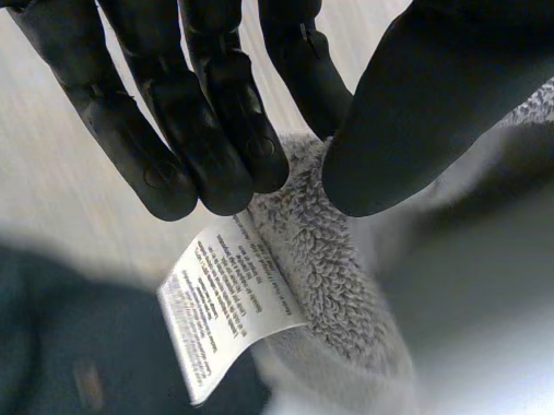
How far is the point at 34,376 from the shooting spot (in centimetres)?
25.8

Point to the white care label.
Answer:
[230,308]

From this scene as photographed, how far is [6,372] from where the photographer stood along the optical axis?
0.817ft

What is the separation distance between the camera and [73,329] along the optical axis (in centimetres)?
28.5

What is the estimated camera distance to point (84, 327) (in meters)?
0.289

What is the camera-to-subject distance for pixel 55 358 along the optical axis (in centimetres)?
26.9

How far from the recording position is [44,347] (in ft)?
0.883

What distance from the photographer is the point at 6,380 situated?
24.7 cm

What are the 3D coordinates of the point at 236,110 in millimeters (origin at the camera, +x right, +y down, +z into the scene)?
(-12, -28, 127)

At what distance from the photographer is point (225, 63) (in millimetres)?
129

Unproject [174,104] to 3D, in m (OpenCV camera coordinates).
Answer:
(-0.028, -0.029, 0.119)
